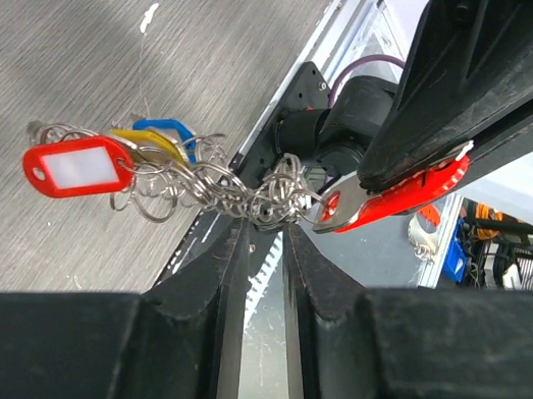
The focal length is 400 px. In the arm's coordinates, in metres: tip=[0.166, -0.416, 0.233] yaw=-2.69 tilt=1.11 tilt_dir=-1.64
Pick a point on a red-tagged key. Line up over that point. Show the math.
Red-tagged key: at (87, 166)
Going straight down, the gripper lands at: (61, 202)
Error right in the picture ≈ -0.044 m, after correcting for the viewing angle (in raw pixels, the point is right of the landing spot)
Error up in the picture ≈ 0.022 m
Picture right, in the arm's axes = (cos(yaw), sin(yaw)) = (cos(-2.69), sin(-2.69)) = (-0.900, -0.436)
Picture up, in the arm's axes = (-sin(yaw), cos(yaw)) = (0.436, -0.900)
Move = error right · picture right + error up · picture up = -0.044 · (-0.900, -0.436) + 0.022 · (0.436, -0.900) = (0.049, -0.001) m
Target = tip + move = (0.166, -0.416) + (0.049, -0.001) = (0.215, -0.417) m
Distance to move = √(0.049² + (-0.001)²) = 0.049 m
Lined up before the move (within 0.02 m)? 0.049 ≥ 0.02, so no
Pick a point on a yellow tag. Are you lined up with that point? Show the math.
Yellow tag: at (150, 140)
Going straight down, the gripper lands at: (61, 202)
Error right in the picture ≈ -0.028 m, after correcting for the viewing angle (in raw pixels, the point is right of the landing spot)
Error up in the picture ≈ 0.032 m
Picture right, in the arm's axes = (cos(yaw), sin(yaw)) = (cos(-2.69), sin(-2.69)) = (-0.900, -0.436)
Picture up, in the arm's axes = (-sin(yaw), cos(yaw)) = (0.436, -0.900)
Move = error right · picture right + error up · picture up = -0.028 · (-0.900, -0.436) + 0.032 · (0.436, -0.900) = (0.039, -0.017) m
Target = tip + move = (0.166, -0.416) + (0.039, -0.017) = (0.205, -0.433) m
Distance to move = √(0.039² + (-0.017)²) = 0.043 m
Lined up (within 0.02 m)? 0.043 ≥ 0.02, so no
